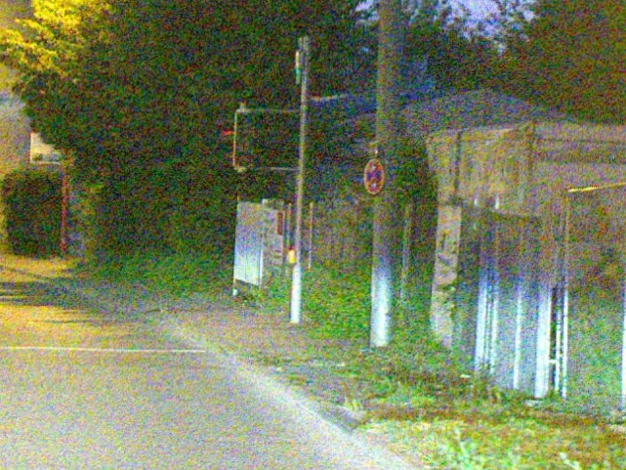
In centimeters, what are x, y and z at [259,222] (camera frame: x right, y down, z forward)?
(-103, -24, 6472)

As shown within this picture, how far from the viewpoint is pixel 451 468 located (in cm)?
2079

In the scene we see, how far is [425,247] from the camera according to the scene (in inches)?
1689

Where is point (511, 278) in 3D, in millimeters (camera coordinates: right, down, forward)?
(2037, 448, 34698)

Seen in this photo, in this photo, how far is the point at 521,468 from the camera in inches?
792

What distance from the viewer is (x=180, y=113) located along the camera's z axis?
6468cm

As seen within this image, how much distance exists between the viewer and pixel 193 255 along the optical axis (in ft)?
226

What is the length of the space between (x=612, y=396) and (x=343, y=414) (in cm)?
228

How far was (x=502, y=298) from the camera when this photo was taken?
116 ft

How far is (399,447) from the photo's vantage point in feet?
77.7

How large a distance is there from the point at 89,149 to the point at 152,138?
33.7ft

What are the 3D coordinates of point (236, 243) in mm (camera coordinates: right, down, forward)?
(-1474, 168, 64982)

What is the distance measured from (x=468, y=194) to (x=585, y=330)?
44.7ft

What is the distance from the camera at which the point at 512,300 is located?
34.6m

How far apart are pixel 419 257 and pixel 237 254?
2388cm

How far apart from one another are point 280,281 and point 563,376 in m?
24.9

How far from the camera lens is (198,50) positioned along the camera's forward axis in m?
63.8
